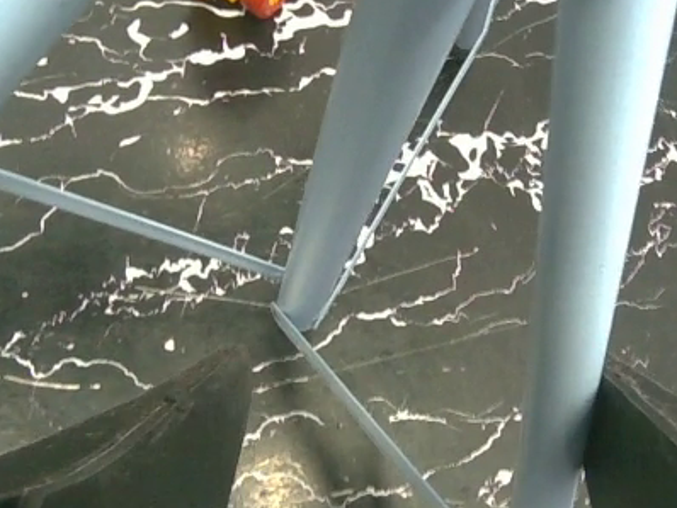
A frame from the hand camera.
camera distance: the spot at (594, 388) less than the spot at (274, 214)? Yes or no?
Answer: Yes
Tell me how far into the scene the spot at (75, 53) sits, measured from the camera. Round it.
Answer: 35 cm
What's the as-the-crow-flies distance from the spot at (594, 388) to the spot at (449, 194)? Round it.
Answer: 24 cm
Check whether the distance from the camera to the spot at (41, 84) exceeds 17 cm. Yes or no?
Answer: Yes
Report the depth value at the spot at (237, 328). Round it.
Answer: 31 cm
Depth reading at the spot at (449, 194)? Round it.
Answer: 35 cm
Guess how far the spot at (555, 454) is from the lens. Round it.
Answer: 13 cm
